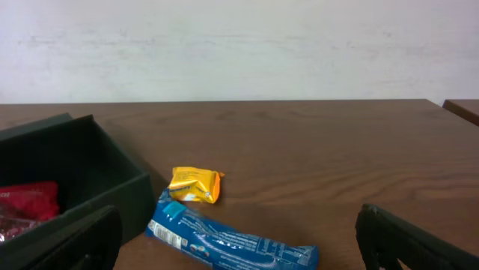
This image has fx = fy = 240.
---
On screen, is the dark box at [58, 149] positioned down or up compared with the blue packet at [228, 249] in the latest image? Up
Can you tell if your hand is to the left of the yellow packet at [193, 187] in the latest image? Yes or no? No
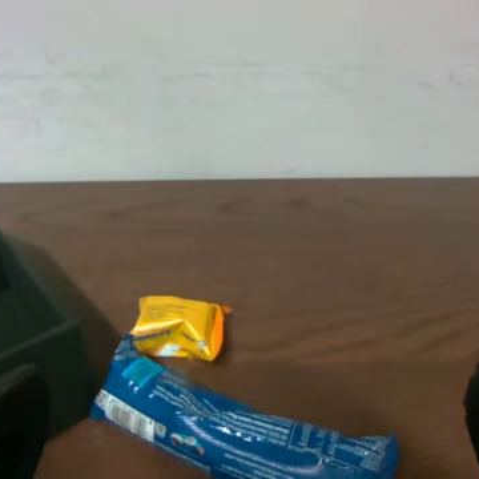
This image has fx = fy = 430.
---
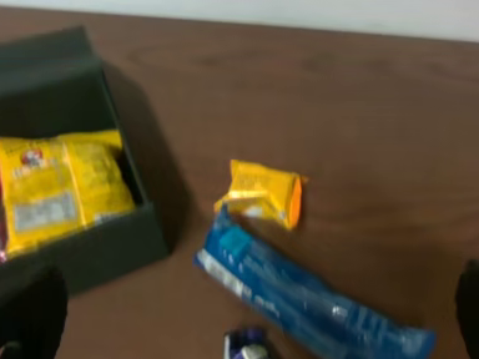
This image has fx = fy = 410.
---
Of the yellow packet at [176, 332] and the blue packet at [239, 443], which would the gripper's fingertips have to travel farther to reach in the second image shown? The yellow packet
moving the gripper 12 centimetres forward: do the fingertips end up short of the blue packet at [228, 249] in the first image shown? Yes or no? No
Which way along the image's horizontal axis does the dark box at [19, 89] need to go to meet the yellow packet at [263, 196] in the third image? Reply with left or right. Right
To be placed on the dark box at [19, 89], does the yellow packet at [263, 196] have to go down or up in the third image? Up
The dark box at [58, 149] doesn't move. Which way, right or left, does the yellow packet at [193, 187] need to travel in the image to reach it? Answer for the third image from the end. Left
